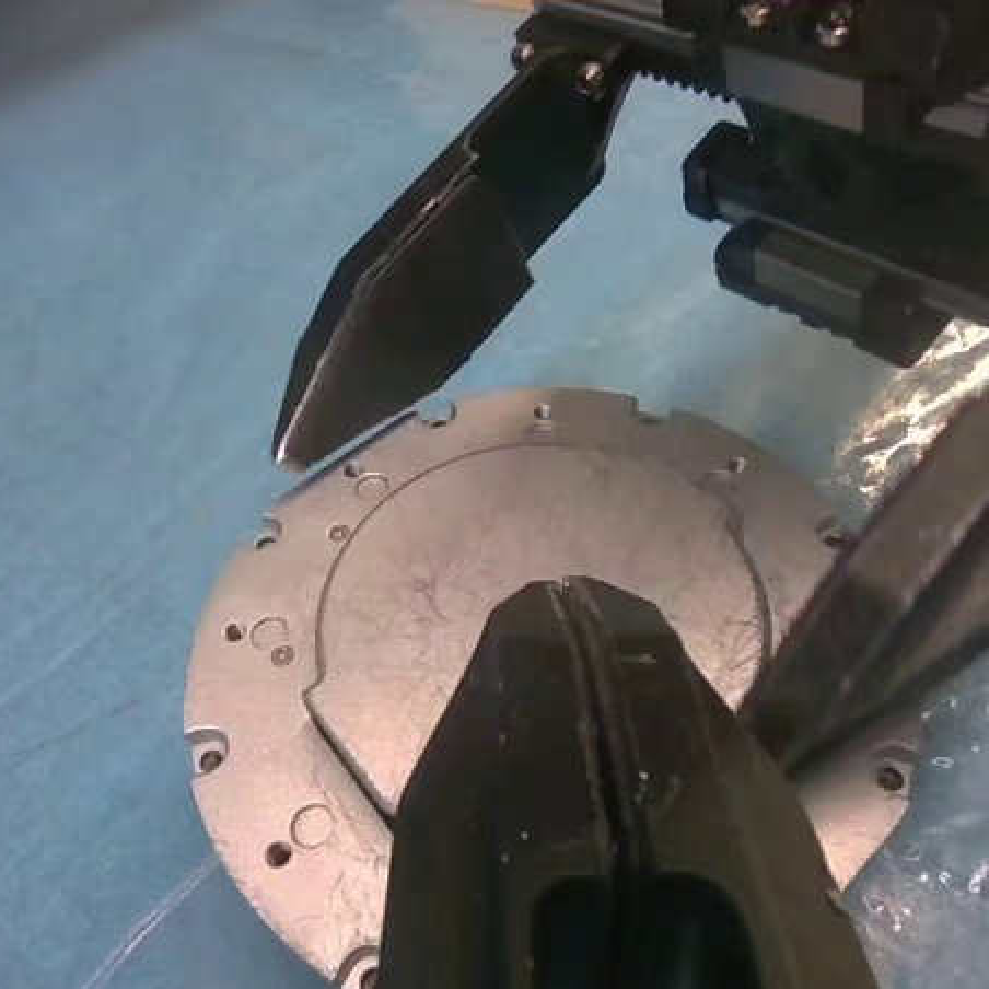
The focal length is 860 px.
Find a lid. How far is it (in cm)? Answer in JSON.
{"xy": [423, 594], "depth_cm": 11.4}
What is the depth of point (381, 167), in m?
0.279
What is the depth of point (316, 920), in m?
0.094
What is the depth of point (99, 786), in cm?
14.8
